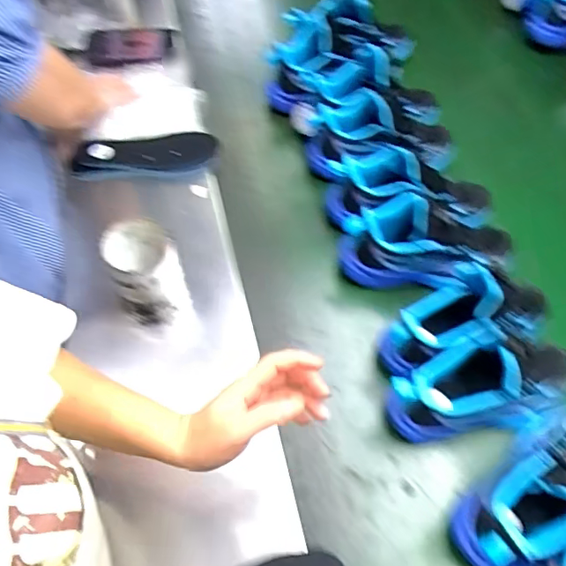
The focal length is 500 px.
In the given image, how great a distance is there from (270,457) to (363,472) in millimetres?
124

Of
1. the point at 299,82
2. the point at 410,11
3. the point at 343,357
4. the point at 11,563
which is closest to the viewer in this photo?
the point at 11,563

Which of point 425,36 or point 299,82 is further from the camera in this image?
point 425,36

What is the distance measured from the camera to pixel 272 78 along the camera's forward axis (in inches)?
34.99

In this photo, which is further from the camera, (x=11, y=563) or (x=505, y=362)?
(x=505, y=362)

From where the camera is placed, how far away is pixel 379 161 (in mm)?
743

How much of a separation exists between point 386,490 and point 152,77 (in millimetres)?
775

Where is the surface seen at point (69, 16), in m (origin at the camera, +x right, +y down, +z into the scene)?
(-0.396, -0.494, 0.932)

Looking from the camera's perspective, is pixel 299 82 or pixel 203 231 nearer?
pixel 203 231

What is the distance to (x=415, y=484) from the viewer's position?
1.945ft

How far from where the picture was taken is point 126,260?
59.7 cm

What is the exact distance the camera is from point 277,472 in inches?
25.34

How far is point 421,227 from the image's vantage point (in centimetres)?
63.9

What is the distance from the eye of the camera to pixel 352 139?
77.0 cm

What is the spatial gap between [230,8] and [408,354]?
0.87 m

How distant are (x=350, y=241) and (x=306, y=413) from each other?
1.118 feet

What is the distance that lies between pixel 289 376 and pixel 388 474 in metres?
0.28

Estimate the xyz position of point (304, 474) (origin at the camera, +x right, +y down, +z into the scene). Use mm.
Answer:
(25, 225, 589)

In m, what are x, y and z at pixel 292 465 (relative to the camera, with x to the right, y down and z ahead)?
(0.011, 0.216, 0.593)

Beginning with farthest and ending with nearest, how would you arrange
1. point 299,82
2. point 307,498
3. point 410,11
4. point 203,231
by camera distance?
point 410,11 > point 299,82 > point 203,231 > point 307,498

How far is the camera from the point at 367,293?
73.1 cm

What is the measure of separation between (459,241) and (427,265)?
0.192 ft

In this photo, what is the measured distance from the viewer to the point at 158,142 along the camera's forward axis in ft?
2.61
